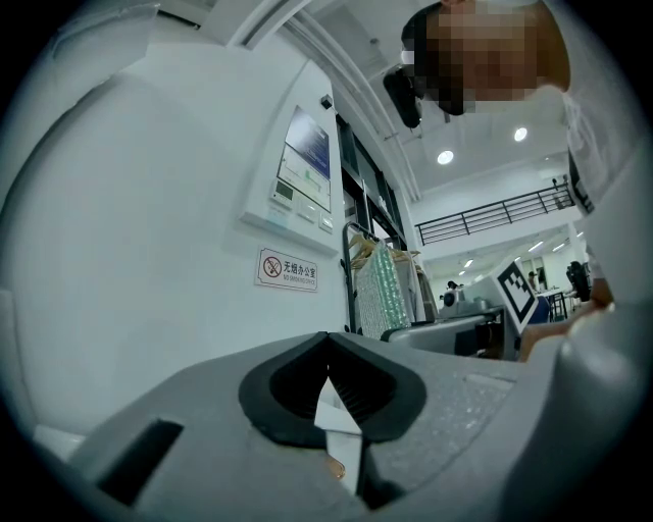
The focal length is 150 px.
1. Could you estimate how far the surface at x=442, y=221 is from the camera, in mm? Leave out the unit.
4691
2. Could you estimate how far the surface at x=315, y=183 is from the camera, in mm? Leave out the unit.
661
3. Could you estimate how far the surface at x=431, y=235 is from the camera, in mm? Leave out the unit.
4929
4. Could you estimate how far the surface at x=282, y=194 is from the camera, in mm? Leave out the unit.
478
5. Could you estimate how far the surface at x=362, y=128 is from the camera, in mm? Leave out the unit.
2846
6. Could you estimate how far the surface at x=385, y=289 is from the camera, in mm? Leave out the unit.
127
